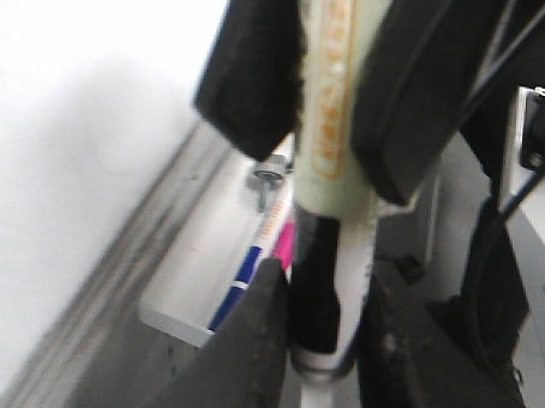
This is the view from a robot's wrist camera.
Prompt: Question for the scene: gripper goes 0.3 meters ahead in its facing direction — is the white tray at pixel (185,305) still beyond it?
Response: no

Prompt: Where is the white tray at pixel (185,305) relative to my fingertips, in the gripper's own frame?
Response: left: 89 millimeters, down: 164 millimeters, forward: 223 millimeters

